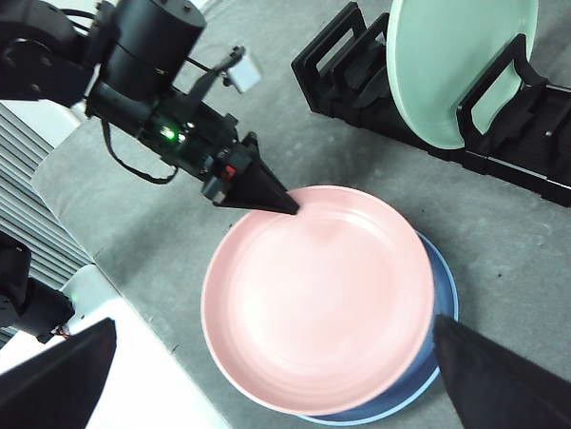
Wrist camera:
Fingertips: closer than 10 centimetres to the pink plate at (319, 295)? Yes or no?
no

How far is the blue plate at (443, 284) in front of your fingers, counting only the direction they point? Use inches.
8.7 inches

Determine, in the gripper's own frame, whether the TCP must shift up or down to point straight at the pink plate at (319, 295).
down

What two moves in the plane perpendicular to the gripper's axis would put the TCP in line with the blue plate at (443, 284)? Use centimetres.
14.4 centimetres right, 10.7 centimetres down

